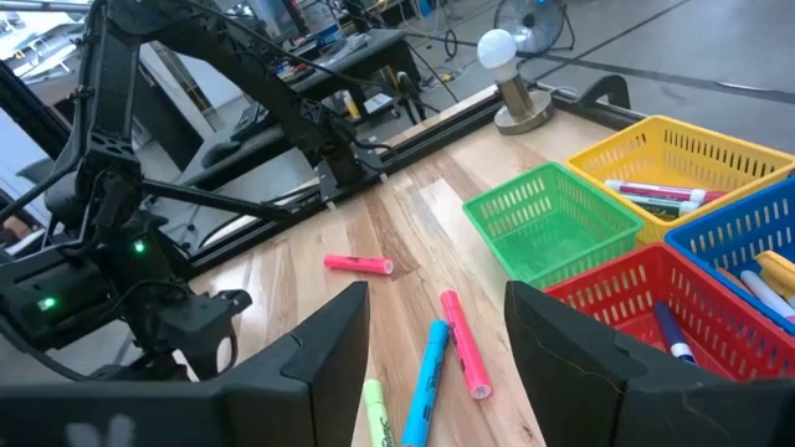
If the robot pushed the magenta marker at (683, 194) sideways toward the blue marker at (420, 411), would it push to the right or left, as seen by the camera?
left
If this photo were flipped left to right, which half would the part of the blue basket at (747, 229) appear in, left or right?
left
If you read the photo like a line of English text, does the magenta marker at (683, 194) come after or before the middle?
after
